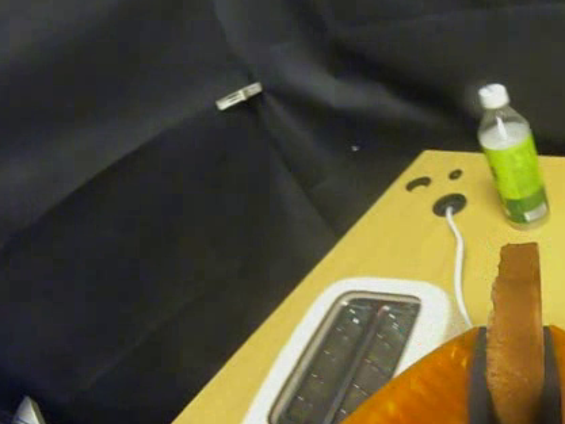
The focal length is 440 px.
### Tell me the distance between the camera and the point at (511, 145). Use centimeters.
approximately 44.0 centimetres

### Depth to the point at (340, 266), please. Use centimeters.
approximately 65.8 centimetres

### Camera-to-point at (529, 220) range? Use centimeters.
approximately 49.3 centimetres

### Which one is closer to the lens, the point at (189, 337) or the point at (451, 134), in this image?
the point at (451, 134)

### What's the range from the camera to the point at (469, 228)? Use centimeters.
approximately 56.2 centimetres

